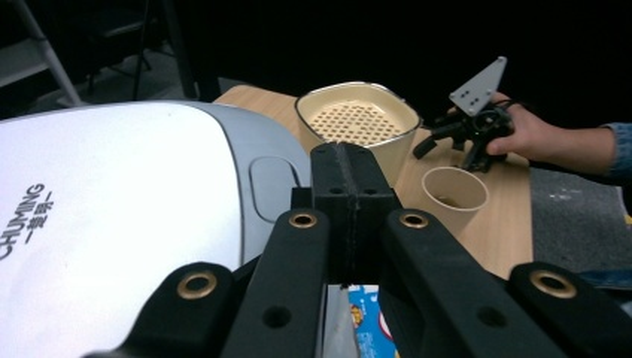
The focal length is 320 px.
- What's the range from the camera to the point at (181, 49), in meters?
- 1.500 m.
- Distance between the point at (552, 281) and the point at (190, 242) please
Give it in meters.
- 0.109 m.
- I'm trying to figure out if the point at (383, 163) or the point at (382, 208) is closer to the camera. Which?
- The point at (382, 208).
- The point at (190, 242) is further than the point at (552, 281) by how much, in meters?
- 0.060 m.
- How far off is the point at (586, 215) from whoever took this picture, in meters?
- 1.313 m.
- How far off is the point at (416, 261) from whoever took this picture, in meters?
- 0.064 m.
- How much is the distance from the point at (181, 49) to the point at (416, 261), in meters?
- 1.690 m.
